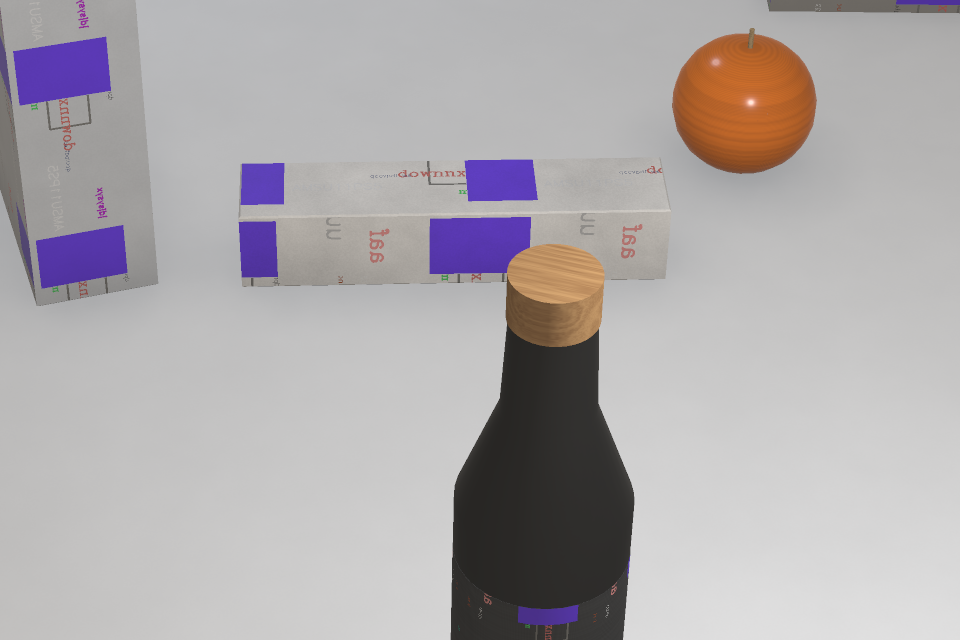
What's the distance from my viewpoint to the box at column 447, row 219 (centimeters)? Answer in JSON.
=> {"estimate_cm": 107.4}
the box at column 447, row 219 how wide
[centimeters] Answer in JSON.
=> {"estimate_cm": 5.7}
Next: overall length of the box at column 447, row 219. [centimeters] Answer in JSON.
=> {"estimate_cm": 19.6}
